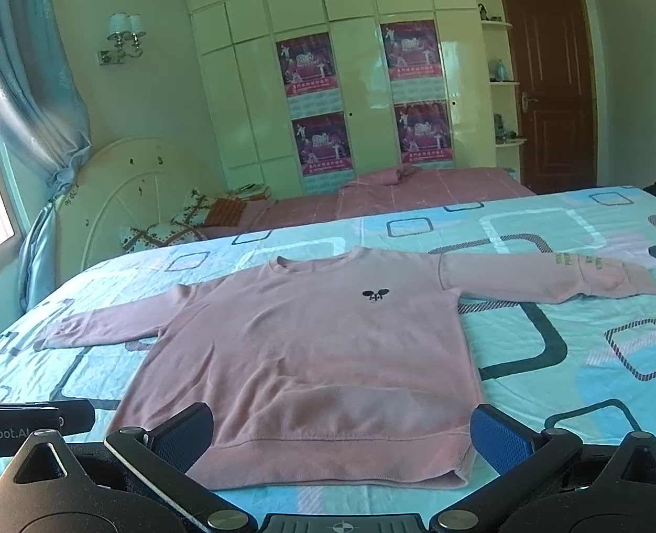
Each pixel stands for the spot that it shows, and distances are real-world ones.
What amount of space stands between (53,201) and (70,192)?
8.5cm

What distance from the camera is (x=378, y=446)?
357 mm

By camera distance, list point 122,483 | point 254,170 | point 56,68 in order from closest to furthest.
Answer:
point 122,483 < point 56,68 < point 254,170

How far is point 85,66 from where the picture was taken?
144.1cm

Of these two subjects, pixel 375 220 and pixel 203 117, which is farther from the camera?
pixel 203 117

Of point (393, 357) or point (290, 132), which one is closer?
point (393, 357)

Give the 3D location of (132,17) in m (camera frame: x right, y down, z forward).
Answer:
(-1.010, -1.324, 1.540)

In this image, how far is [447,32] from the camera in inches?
92.86

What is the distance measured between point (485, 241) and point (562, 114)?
3.09 meters

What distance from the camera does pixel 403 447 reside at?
35.0 centimetres

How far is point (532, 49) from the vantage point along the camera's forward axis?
2686 mm

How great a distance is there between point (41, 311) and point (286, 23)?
2496mm

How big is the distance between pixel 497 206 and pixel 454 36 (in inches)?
84.48

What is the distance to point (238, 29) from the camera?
246.7cm

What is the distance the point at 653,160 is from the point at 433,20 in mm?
1979

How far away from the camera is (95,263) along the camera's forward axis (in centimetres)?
143.1

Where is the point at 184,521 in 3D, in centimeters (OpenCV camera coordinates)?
(-2.6, 4.4, 5.5)

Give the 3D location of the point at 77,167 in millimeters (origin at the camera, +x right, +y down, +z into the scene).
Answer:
(-997, -423, 1300)

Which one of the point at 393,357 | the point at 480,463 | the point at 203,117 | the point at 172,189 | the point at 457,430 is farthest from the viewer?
the point at 203,117

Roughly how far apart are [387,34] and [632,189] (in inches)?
84.63

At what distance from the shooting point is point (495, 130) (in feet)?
9.45

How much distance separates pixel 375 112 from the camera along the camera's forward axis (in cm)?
269.1

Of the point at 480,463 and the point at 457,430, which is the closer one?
the point at 480,463
